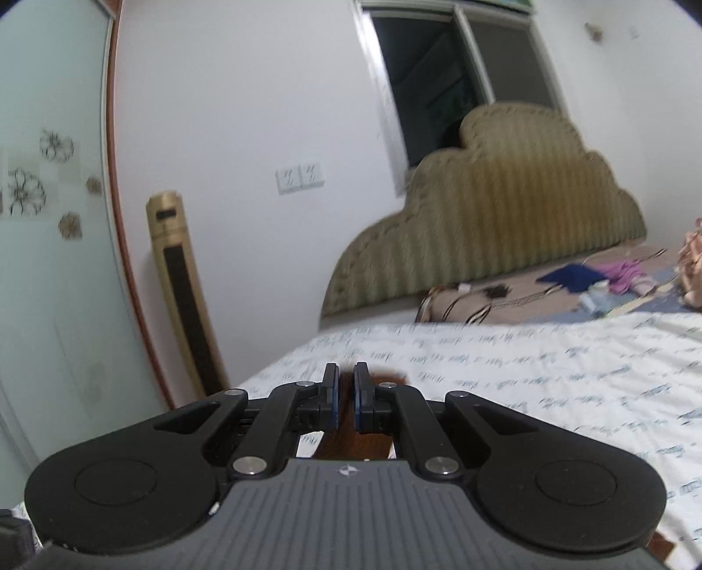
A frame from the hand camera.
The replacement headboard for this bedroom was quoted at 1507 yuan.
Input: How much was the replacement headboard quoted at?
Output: 1507 yuan
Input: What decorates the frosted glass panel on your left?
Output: Flower designs
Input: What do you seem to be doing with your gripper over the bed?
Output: I seem to be handling a brown item, perhaps a piece of fabric, on the bed.
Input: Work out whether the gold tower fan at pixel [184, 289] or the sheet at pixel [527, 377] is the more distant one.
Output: The gold tower fan is the more distant one.
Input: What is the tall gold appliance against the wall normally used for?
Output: It looks like a tower fan, which is used to blow air around a room.
